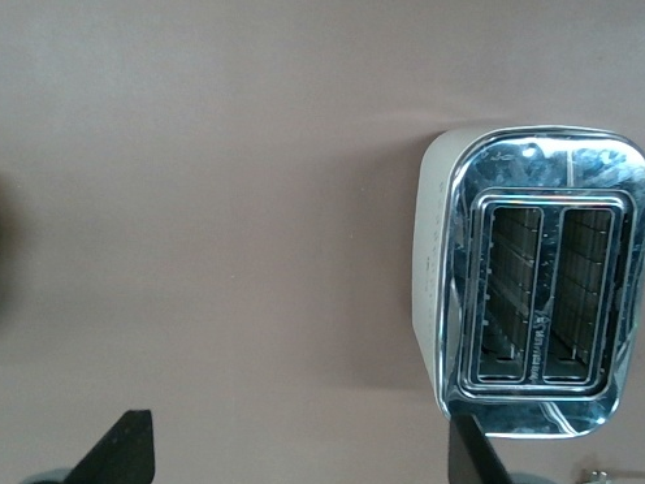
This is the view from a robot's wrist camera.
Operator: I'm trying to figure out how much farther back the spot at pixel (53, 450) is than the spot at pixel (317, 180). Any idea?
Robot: 9cm
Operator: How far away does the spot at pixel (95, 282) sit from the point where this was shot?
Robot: 58cm
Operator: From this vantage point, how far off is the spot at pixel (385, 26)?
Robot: 50cm
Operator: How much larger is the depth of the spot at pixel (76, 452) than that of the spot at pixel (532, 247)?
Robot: 26cm
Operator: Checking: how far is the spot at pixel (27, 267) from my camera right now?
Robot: 58cm
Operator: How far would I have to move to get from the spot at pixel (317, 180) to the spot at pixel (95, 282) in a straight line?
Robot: 28cm
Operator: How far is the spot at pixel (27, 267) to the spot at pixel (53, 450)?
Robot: 24cm
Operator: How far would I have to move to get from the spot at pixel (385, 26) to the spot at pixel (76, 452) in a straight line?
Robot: 62cm
